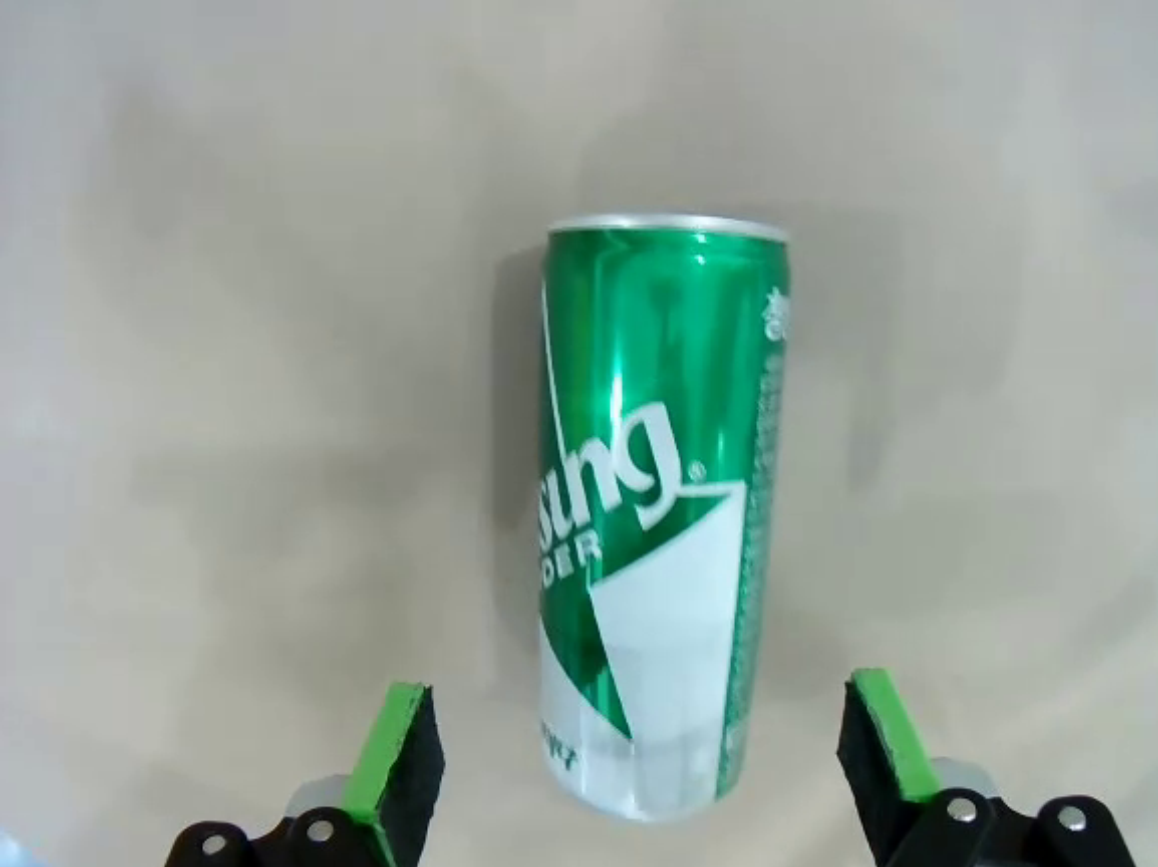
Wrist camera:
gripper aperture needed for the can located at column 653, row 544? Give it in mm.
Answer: My estimate is 47 millimeters.
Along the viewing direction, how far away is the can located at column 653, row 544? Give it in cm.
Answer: 13.6 centimeters, roughly.
